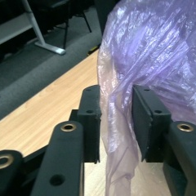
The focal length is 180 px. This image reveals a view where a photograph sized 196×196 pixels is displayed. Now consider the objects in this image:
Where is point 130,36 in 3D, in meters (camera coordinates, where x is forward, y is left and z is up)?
(0.161, -0.030, 0.057)

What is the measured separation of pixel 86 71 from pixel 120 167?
38.0cm

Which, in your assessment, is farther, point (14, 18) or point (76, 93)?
point (14, 18)

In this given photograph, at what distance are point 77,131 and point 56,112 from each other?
0.319 metres

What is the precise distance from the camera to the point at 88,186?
26.1 centimetres

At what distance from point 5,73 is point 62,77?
5.047 ft

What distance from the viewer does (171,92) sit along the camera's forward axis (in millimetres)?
152

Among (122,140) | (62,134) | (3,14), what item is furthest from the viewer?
(3,14)

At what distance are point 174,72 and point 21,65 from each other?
1.885m

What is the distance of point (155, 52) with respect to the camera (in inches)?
6.32

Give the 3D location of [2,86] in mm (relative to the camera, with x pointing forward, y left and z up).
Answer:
(1607, 859, 100)

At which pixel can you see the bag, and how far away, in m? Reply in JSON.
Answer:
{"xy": [157, 69], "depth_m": 0.154}

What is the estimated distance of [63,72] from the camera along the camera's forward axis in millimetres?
1611

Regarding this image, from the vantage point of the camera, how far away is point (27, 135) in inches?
13.78

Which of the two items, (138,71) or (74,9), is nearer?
(138,71)

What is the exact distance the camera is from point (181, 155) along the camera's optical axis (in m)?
0.063

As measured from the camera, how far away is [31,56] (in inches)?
75.12

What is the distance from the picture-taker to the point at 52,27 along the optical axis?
7.219ft
